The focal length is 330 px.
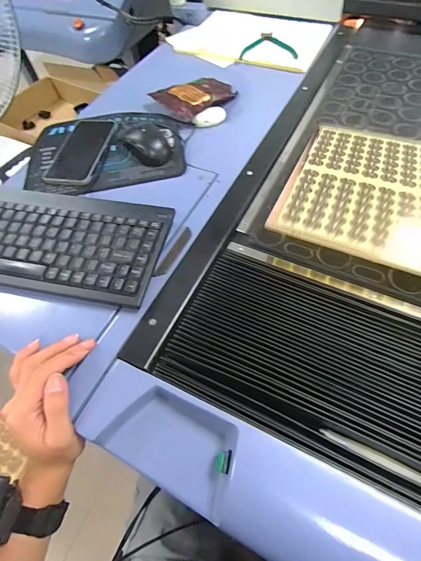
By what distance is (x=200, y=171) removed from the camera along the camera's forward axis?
1.692 ft

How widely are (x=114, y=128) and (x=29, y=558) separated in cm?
58.7

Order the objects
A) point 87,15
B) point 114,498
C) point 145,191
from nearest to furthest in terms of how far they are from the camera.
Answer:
point 145,191 < point 114,498 < point 87,15

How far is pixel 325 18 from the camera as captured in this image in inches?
29.91

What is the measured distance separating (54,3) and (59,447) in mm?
1456

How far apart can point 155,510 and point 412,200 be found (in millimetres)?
575

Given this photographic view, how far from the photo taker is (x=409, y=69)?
0.631 m

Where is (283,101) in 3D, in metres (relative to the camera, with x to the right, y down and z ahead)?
(0.141, -0.348, 0.614)

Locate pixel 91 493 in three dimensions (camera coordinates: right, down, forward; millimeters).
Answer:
(-375, 671, 1103)

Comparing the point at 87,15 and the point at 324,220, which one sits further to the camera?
the point at 87,15

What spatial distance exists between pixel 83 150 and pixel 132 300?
31.3cm

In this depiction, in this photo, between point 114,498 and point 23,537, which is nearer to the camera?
point 23,537

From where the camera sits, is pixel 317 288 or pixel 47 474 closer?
pixel 47 474

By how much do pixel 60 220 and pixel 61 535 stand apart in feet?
3.472

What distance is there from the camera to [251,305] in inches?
16.43

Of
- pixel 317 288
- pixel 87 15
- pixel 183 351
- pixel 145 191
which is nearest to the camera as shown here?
pixel 183 351

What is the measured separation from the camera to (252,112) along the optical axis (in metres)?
0.612

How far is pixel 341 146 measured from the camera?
500 millimetres

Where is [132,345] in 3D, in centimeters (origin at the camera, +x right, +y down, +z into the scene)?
(-8.5, 7.1, 37.4)

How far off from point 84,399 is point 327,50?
81.5cm

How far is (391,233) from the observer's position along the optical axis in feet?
1.219

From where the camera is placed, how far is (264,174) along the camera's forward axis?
1.642 feet

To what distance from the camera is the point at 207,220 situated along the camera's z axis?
463 millimetres
